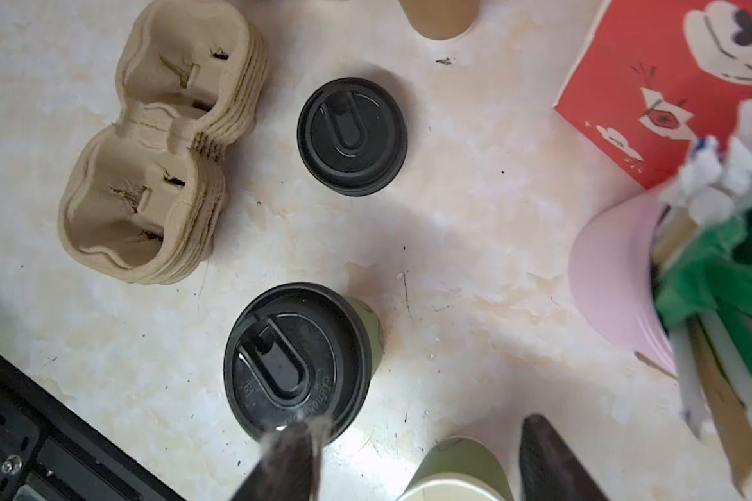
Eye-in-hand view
(1) If the tan pulp cup carrier were nudged slightly to the left in the image, would the gap between it and the black lid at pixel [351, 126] in the photo shrink?
Solution: no
(2) If the gripper moved a little to the right in this view, would it get closer to the black lid?
Solution: no
(3) To separate the tan pulp cup carrier from the gripper, is it good advice to move the tan pulp cup carrier toward the camera image's right?
Solution: no
